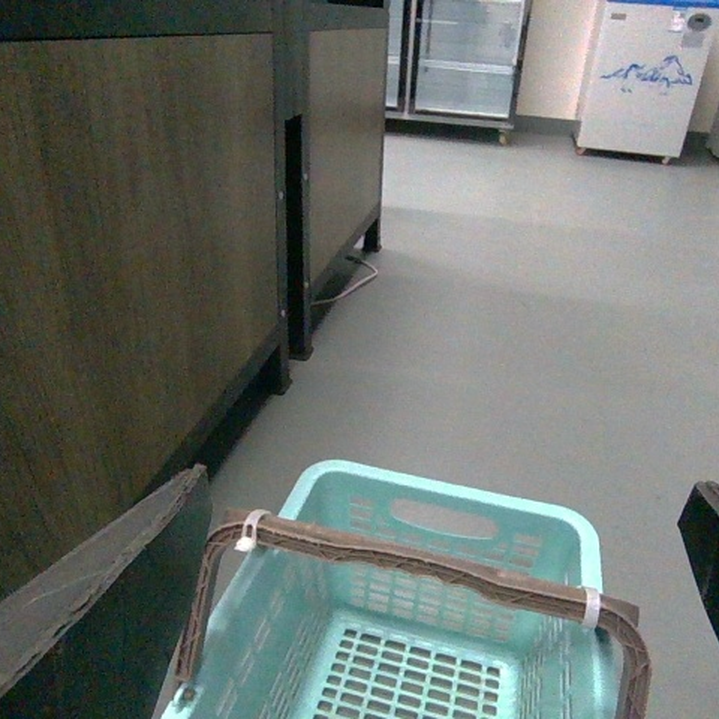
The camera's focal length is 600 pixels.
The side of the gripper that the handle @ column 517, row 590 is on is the right.
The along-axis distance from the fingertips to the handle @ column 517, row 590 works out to 174 mm.
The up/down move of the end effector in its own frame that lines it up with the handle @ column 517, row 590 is 236 mm down.
